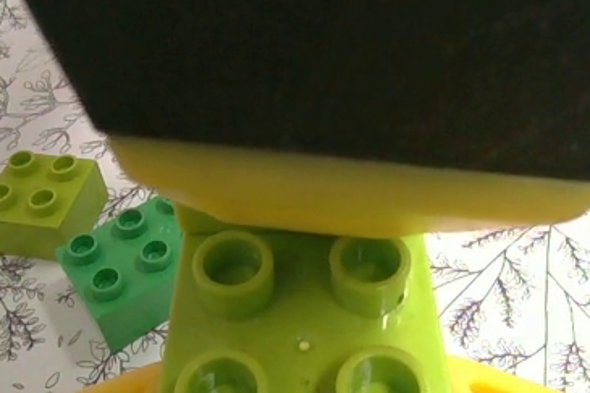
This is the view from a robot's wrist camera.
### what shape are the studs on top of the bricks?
round, hollow cylinders

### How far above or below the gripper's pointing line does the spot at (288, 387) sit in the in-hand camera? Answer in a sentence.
In the wrist view, the vertical jog that puts the tool tip in line with the spot at (288, 387) is 2.2 centimeters up.

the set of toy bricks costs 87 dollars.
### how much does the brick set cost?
the brick set costs 87 dollars.

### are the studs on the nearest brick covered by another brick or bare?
the visible ones are bare

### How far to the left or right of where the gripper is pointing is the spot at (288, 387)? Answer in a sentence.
Lining my fingers up with the spot at (288, 387) takes a sideways move of 0.2 centimeters left.

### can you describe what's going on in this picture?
it's a close-up of some toy building bricks in shades of green, sitting on a white surface with a dark leafy branch pattern. a big black and yellow thing fills the top of the view, and there are bits of yellow along the bottom.

